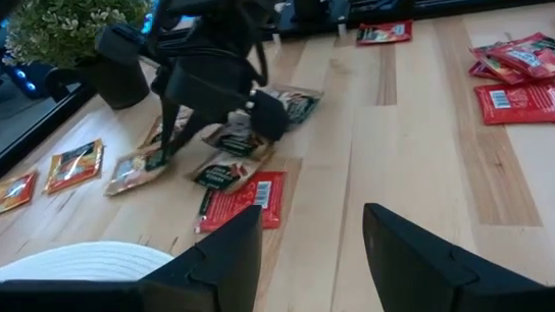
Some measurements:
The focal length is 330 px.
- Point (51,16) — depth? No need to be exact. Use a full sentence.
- The camera is separated from point (51,16) by 38 cm.
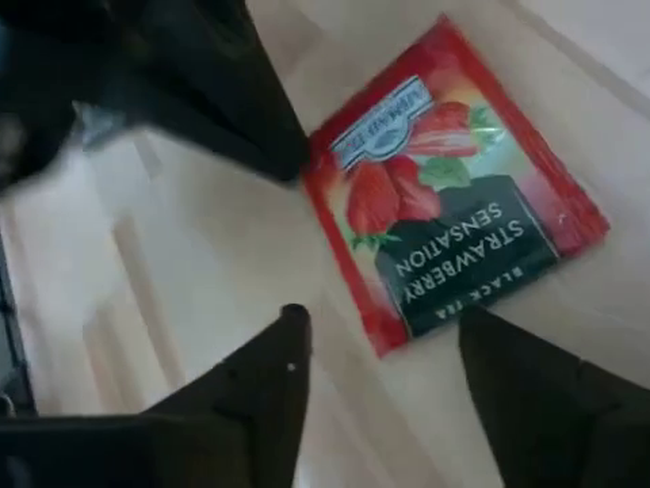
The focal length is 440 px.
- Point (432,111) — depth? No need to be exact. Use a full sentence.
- The camera is separated from point (432,111) by 12 cm.
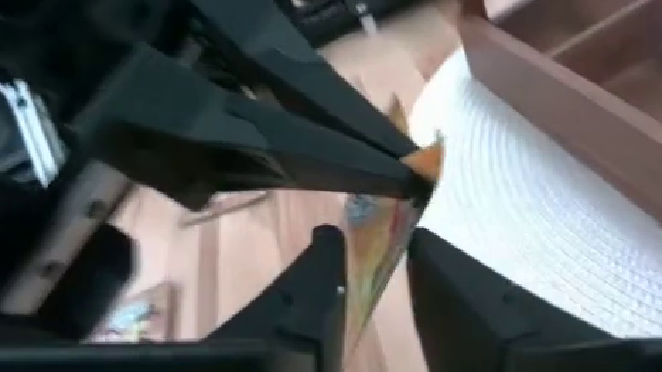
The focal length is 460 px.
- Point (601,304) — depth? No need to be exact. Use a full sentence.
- The camera is separated from point (601,304) by 19 cm.
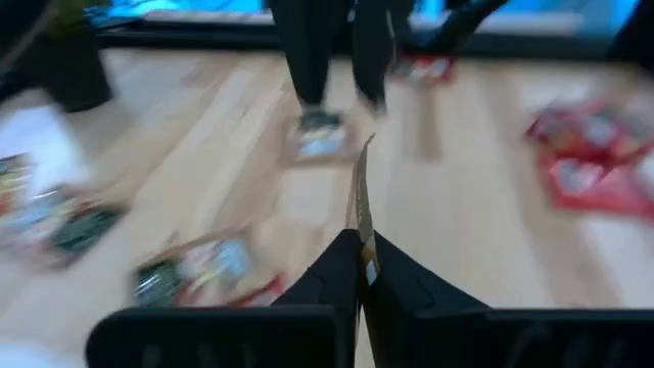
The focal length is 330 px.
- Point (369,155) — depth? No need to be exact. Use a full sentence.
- The camera is separated from point (369,155) by 29 cm.
